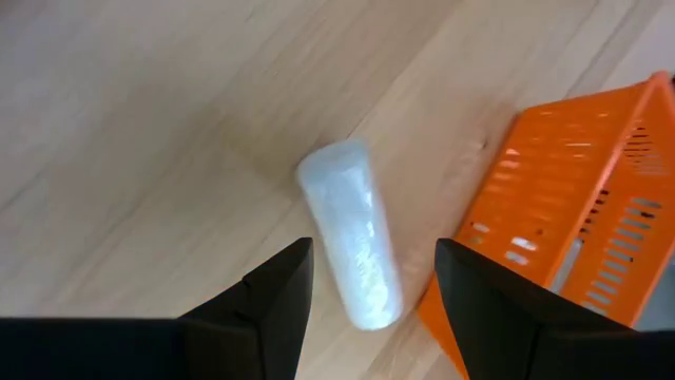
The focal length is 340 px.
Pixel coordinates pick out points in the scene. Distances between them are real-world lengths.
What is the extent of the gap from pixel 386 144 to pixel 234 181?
92 mm

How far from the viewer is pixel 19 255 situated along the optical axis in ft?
0.391

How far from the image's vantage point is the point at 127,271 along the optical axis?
0.140m

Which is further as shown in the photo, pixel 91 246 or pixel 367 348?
pixel 367 348

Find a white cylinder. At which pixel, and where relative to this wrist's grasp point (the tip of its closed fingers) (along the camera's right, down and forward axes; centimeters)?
[353,253], offset (-0.4, 1.0, 5.5)

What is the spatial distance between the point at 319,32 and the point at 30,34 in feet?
0.352

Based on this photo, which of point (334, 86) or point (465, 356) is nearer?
point (465, 356)

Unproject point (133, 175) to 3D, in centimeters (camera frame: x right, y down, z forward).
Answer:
(-8.1, -0.7, 13.3)

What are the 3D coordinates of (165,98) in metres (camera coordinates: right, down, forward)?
(-0.069, -0.037, 0.133)

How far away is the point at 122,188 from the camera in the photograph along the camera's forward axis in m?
0.132

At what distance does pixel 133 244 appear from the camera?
13.8cm

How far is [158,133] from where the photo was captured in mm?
135

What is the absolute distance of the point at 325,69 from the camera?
0.169 metres

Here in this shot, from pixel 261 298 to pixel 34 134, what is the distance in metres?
0.108

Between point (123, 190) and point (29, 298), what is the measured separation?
0.163ft

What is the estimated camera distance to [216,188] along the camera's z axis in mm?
152

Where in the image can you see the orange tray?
(571, 221)

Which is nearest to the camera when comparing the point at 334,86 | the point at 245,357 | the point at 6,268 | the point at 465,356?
the point at 245,357

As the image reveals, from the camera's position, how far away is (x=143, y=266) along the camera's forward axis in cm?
14.3
